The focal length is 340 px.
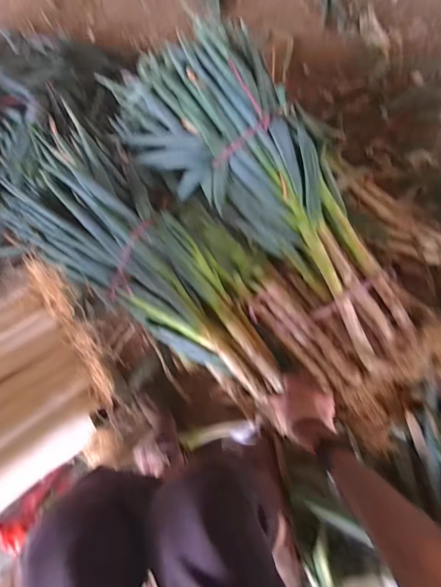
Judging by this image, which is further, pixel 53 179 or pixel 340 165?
pixel 340 165

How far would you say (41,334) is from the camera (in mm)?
483

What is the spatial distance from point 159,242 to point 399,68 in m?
1.216

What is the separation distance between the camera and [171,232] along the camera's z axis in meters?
0.784

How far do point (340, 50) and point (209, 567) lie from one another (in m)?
1.603

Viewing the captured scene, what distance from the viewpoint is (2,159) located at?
90.3cm

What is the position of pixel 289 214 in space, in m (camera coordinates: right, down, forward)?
(0.141, -0.175, 0.718)

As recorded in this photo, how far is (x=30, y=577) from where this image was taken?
301mm

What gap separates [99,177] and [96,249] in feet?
0.584

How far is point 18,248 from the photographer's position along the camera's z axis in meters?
0.886

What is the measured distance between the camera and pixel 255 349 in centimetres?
75.8

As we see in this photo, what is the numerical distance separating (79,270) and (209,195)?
14.81 inches

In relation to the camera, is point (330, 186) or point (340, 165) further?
point (340, 165)

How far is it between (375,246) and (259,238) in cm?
27.7

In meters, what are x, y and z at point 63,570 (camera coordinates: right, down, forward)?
(-0.128, 0.213, 0.303)

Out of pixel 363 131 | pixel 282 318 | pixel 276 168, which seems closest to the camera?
pixel 276 168

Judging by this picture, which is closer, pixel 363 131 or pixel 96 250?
pixel 96 250

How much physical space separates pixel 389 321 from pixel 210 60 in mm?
708

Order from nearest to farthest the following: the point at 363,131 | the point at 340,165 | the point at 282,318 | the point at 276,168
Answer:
1. the point at 276,168
2. the point at 282,318
3. the point at 340,165
4. the point at 363,131

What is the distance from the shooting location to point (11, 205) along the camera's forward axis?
89.9 cm

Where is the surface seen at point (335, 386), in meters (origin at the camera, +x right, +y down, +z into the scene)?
(0.218, 0.169, 0.753)

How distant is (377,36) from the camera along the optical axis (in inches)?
50.57

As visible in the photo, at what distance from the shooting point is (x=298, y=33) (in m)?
1.325
